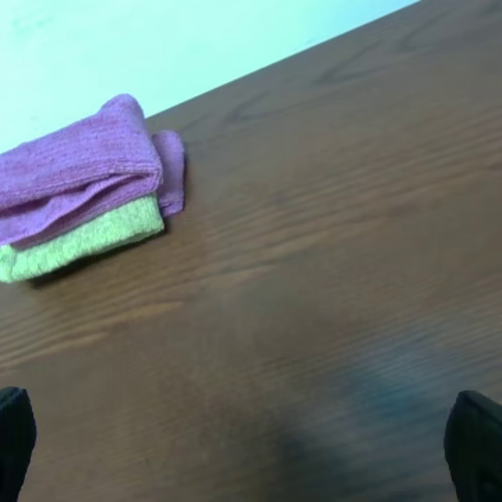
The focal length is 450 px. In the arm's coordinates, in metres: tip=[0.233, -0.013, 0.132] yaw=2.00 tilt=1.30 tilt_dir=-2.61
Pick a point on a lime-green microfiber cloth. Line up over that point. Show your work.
Lime-green microfiber cloth: at (130, 222)
Going straight down, the gripper lands: below the picture
Gap right in the picture ~ -0.131 m
Gap up in the picture ~ 0.245 m
Picture right, in the arm's axes = (cos(yaw), sin(yaw)) = (cos(2.00), sin(2.00)) = (-0.416, 0.909)
Picture up, in the arm's axes = (-sin(yaw), cos(yaw)) = (-0.909, -0.416)
Move = gap right * picture right + gap up * picture up = -0.131 * (-0.416, 0.909) + 0.245 * (-0.909, -0.416) = (-0.168, -0.221) m
Goal = tip + move = (0.233, -0.013) + (-0.168, -0.221) = (0.065, -0.234) m
Distance to move = sqrt((-0.168)**2 + (-0.221)**2) = 0.278 m
Lined up before moving (within 0.02 m)? 0.278 >= 0.02, so no
